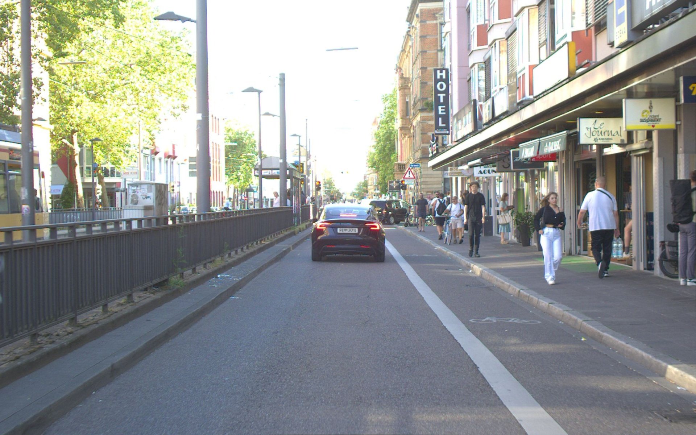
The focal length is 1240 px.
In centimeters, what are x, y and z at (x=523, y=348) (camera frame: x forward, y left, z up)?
(1375, -197, -149)

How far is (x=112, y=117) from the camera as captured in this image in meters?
79.5

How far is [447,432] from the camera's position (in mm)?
8437

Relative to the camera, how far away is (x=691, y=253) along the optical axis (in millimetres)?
19093

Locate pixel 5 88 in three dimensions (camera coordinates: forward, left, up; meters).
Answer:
(51.39, 14.06, 5.10)

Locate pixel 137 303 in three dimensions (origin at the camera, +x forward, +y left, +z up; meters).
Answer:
(13.97, 2.34, -1.01)

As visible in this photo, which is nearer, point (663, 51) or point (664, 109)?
point (663, 51)

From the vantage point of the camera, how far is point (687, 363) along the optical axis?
11759 mm

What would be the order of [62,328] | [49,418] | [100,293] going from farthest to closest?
[100,293], [62,328], [49,418]

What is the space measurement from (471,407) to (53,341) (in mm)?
3471

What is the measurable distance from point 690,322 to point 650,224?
24.8 feet

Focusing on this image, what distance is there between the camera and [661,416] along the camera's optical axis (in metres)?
9.16

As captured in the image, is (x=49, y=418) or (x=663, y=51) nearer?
(x=49, y=418)

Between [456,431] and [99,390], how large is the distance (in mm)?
2750

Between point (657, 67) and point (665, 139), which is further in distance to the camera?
point (665, 139)

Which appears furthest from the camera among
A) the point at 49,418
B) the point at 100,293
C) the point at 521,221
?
the point at 521,221

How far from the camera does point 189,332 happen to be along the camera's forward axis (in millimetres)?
13636

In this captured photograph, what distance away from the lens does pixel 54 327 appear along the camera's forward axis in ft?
33.9

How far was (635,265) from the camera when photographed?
21.4 metres

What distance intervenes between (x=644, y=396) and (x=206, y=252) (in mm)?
10941

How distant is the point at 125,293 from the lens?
43.9 feet

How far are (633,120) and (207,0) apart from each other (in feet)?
27.8

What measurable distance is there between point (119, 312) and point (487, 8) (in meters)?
36.2
